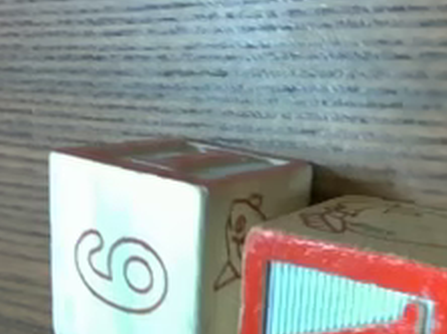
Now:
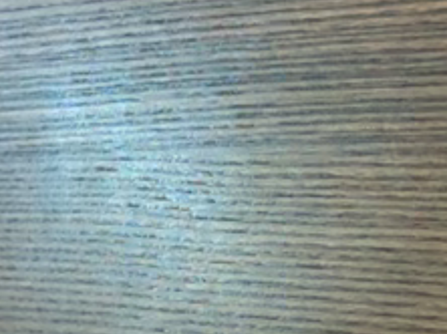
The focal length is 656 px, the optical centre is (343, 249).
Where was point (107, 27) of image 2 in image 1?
out of view
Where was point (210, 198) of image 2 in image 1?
out of view
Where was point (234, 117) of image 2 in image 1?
out of view
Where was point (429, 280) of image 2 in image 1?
out of view
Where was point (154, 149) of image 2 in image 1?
out of view
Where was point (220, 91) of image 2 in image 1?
out of view
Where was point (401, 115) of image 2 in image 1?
out of view
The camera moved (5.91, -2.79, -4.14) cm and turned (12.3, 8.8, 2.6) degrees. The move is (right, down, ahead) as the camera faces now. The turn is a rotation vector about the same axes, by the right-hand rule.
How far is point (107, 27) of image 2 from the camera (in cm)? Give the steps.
In image 1: out of view, so can't triangulate
Estimated depth ~ 13.7 cm
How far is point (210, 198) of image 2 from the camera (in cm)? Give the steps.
In image 1: out of view, so can't triangulate
Estimated depth ~ 13.1 cm
